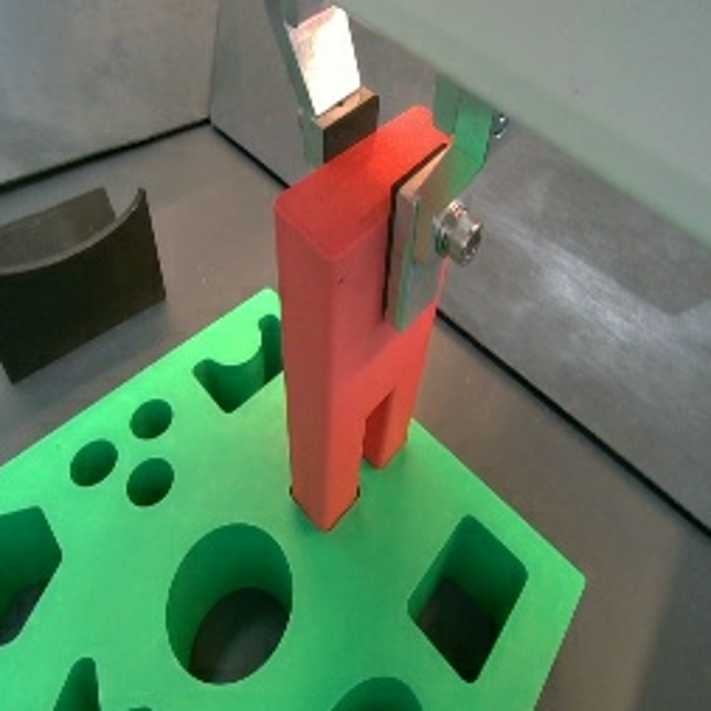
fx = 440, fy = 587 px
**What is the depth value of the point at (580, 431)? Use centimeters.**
Somewhere near 31.9 cm.

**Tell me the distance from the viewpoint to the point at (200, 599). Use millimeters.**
The point at (200, 599) sits about 218 mm away.

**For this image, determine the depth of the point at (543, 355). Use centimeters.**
The camera is 33.4 cm from the point at (543, 355).

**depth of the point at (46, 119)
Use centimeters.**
Close to 46.7 cm.

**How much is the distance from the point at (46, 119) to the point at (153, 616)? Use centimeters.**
Roughly 46.9 cm.

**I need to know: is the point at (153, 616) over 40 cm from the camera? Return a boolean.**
False

